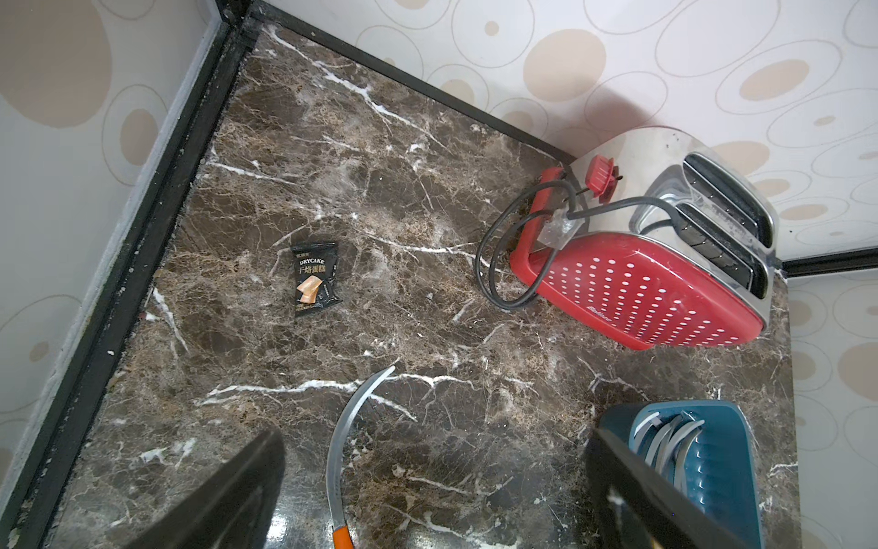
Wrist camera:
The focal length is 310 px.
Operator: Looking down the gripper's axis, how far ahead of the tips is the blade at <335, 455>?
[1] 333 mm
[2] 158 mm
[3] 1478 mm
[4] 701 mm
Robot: 2
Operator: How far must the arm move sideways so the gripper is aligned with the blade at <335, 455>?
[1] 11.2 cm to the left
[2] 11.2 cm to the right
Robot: 1
